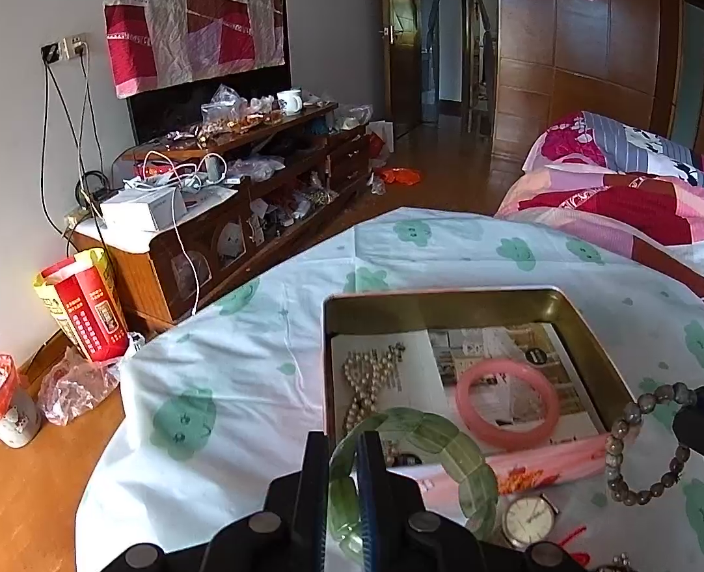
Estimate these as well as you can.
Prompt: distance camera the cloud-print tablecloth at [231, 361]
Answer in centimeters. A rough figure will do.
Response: 29 cm from the camera.

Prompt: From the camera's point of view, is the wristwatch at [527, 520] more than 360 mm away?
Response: No

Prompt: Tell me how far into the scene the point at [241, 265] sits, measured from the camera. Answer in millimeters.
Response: 1356 mm.

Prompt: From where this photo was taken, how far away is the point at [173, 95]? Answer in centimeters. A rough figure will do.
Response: I'd estimate 123 cm.

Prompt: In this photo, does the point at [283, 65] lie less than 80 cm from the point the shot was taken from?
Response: No

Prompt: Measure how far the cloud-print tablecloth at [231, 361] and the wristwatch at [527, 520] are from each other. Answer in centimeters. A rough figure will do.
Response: The distance is about 23 cm.

